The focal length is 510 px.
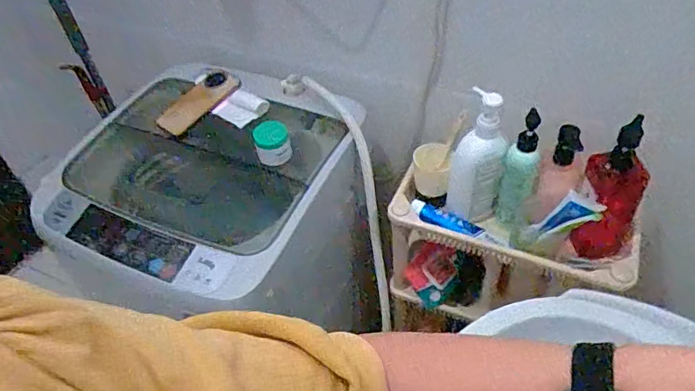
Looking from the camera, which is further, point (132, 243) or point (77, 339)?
point (132, 243)

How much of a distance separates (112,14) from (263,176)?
601 millimetres

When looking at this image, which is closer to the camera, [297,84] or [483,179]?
[483,179]

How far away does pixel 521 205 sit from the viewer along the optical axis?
856mm

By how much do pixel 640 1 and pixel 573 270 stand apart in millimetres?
415

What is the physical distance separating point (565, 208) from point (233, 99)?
611 mm

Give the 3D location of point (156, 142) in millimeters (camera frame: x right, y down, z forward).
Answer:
(-365, -100, 978)

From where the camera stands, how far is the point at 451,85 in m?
1.011

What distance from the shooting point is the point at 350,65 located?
42.25 inches

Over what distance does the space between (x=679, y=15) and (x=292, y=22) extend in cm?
66.7

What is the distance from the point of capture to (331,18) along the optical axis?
982 mm

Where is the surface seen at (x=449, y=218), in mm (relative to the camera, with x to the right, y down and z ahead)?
(179, 41, 900)

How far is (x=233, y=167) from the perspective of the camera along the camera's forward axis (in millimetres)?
920

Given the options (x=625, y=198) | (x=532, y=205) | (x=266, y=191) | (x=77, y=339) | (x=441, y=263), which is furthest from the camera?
(x=441, y=263)

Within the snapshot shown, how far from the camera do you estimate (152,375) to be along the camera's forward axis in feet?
0.740

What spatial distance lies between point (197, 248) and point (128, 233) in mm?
131

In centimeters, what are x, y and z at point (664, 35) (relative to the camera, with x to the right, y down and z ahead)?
(46.9, -23.7, 76.0)

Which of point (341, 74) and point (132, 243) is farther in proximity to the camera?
point (341, 74)

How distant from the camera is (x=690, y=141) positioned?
33.02 inches

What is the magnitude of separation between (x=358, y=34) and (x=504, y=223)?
0.459 metres

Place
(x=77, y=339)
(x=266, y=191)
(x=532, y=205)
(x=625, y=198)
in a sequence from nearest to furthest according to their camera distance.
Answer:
1. (x=77, y=339)
2. (x=625, y=198)
3. (x=532, y=205)
4. (x=266, y=191)

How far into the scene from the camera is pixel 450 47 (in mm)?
954

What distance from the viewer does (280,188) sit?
92.2 centimetres
